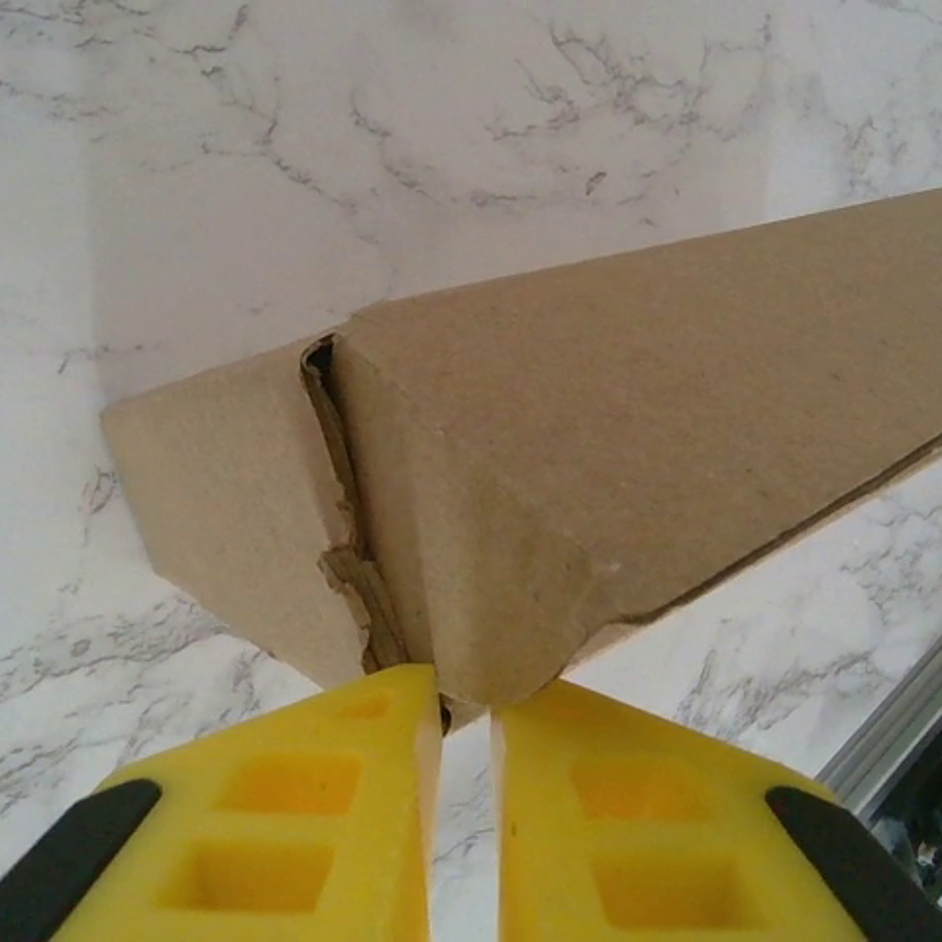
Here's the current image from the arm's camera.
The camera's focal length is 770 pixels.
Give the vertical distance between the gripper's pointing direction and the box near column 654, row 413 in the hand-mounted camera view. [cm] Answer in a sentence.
Offset is 3.7 centimetres up.
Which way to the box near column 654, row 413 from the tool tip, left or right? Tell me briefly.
right
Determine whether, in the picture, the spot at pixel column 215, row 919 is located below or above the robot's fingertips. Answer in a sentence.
In the picture, the spot at pixel column 215, row 919 is below the robot's fingertips.
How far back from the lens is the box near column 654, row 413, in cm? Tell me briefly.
8.2 centimetres.
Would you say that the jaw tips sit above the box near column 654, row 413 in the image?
No.
